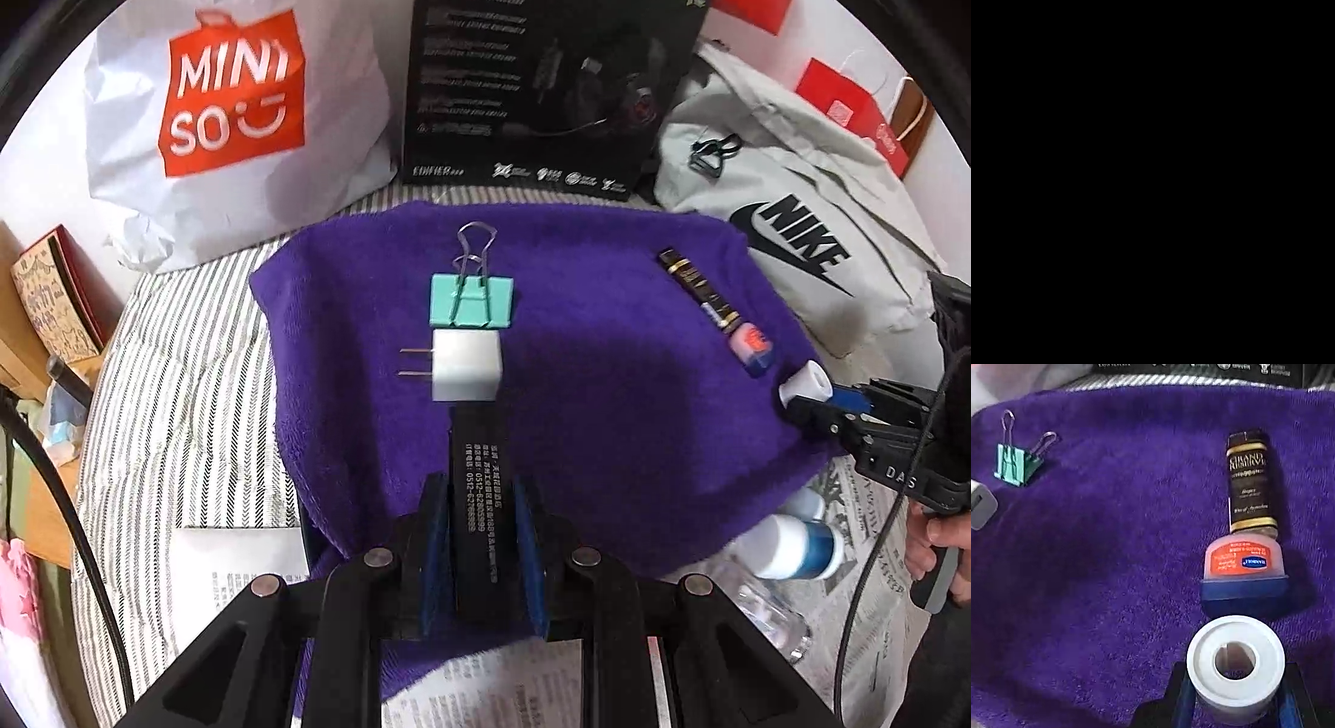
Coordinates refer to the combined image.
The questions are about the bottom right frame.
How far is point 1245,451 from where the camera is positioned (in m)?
0.20

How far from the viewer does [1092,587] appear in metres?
0.18

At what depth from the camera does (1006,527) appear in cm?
23.3

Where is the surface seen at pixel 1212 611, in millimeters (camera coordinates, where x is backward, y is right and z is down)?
(-145, 24, 27)

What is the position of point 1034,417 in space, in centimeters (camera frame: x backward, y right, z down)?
(-27.9, -10.4, -10.7)

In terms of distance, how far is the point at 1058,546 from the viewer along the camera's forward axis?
0.21m

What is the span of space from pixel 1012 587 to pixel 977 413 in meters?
0.20

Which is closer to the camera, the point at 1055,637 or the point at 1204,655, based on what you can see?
the point at 1204,655

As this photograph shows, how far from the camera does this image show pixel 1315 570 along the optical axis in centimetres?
15.1

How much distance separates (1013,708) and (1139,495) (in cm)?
13.4

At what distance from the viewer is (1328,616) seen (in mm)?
137

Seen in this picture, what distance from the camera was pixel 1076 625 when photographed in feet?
0.56

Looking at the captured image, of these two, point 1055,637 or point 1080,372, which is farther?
point 1080,372

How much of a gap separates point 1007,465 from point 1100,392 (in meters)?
0.09

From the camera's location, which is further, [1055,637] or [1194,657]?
[1055,637]

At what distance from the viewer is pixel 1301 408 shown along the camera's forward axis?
0.18 m

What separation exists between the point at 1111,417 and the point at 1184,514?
0.348ft
